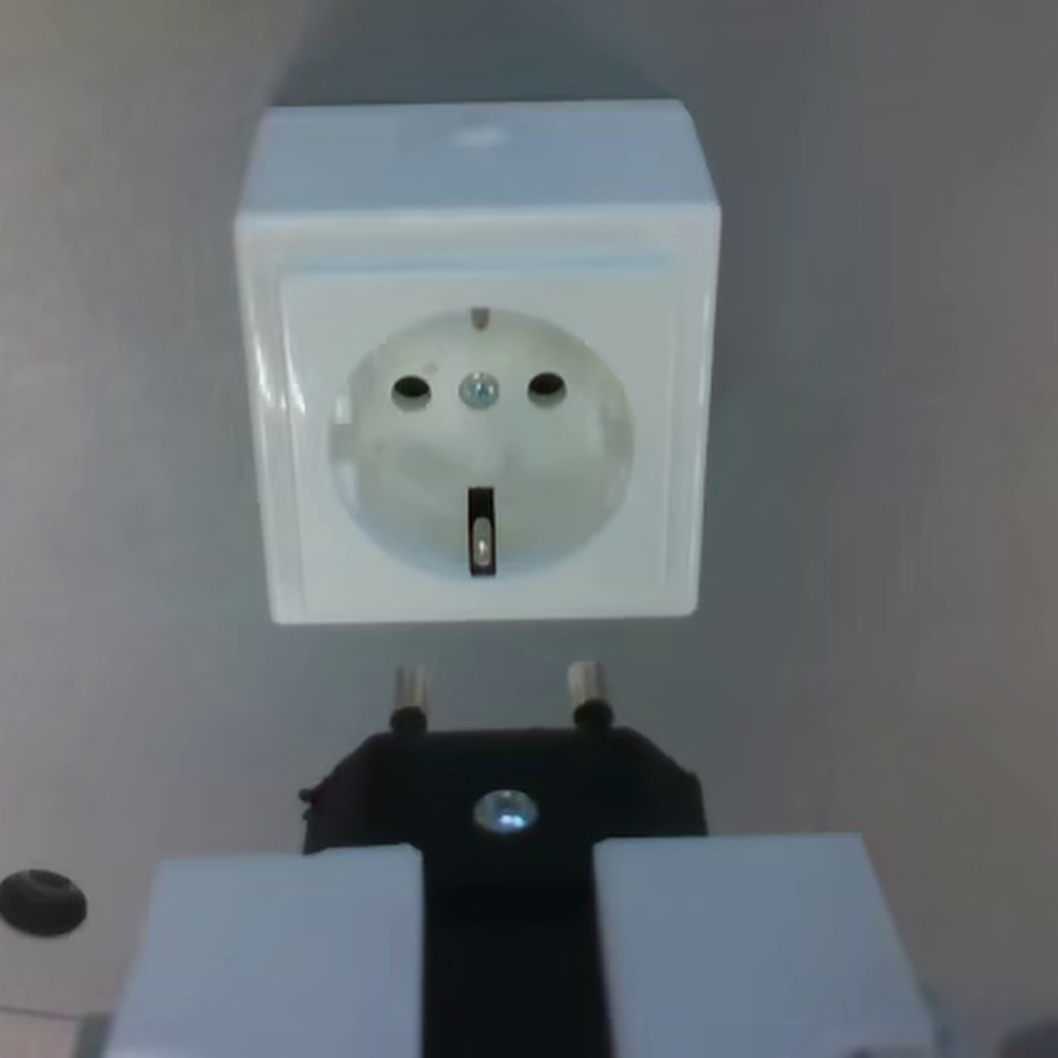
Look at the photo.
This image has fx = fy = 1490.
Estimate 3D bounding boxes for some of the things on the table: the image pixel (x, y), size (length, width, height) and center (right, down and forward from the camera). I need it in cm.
white power socket: [479, 338], [6.1, 5.9, 5.1], [-0.7, -2.6, 21.4] cm

